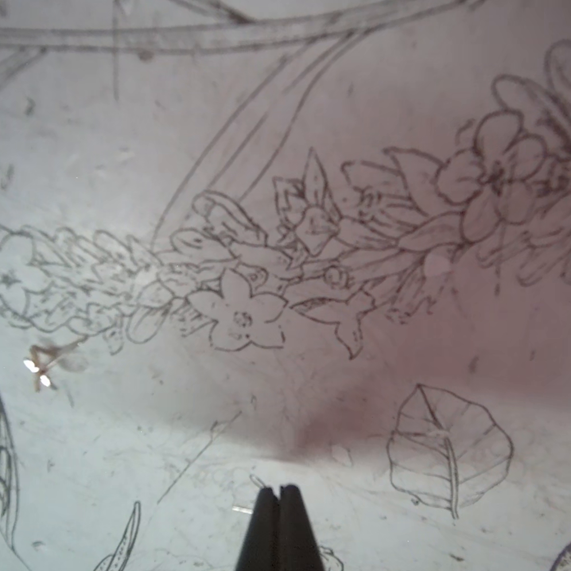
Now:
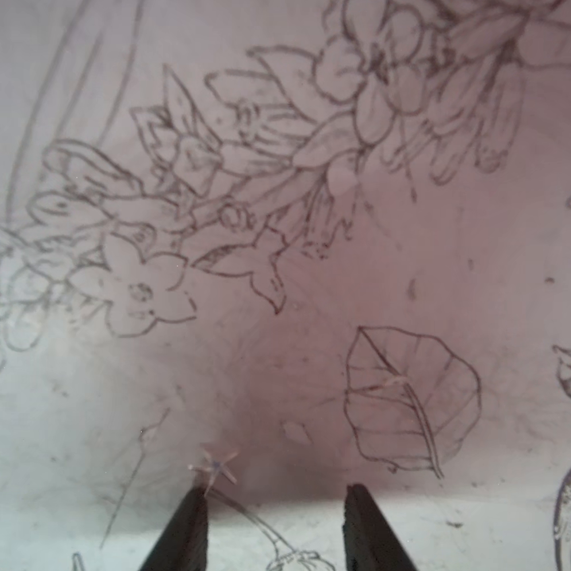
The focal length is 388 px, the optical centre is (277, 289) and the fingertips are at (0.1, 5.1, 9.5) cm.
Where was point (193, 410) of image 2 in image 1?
[260, 417]
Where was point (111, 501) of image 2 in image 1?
[176, 470]
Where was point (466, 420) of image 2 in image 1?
[492, 479]
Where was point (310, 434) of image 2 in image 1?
[352, 457]
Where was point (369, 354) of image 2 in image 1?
[421, 407]
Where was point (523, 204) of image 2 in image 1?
out of view
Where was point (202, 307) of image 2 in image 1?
[289, 340]
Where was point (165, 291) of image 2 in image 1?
[263, 322]
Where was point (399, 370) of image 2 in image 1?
[444, 425]
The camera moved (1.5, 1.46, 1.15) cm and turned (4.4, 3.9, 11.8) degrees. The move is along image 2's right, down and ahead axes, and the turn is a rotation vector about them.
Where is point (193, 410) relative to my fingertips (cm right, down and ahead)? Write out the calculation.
Same point in image 1: (260, 417)
Lens distortion: small
With the camera's turn undone = (260, 417) rotated by (-4.4, -3.9, -11.8) degrees = (263, 455)
Shift in x = 263 - 193 = 70 px
Pixels from centre = 263 - 277 = -14 px
Depth = (focal length * move right - pixels from centre * move ahead) / shift = (388 * 1.5 - (-14) * 1.15) / 70 = (582 - (-16.1)) / 70 = 598.1 / 70 = 8.5 cm
Right of the camera ~ -1.9 cm
Down from the camera ~ 2.5 cm
From the fingertips = (right, down, depth) - fingertips = (-1.9, 2.5, 8.5) - (0.1, 5.1, 9.5) = (-2.0, -2.6, -1.0) cm
Would the fingertips close on that exact spot? no
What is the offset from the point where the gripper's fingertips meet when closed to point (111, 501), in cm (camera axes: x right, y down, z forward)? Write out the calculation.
Same point in image 1: (176, 470)
Lens distortion: small
With the camera's turn undone = (176, 470) rotated by (-4.4, -3.9, -11.8) degrees = (188, 532)
Shift in x = 188 - 111 = 77 px
Pixels from centre = 188 - 277 = -89 px
Depth = (focal length * move right - pixels from centre * move ahead) / shift = (388 * 1.5 - (-89) * 1.15) / 77 = (582 - (-102.35)) / 77 = 684.35 / 77 = 8.9 cm
Right of the camera ~ -3.8 cm
Down from the camera ~ 4.5 cm
From the fingertips = (right, down, depth) - fingertips = (-3.8, 4.5, 8.9) - (0.1, 5.1, 9.5) = (-3.9, -0.6, -0.6) cm
Would the fingertips close on that exact spot? maybe
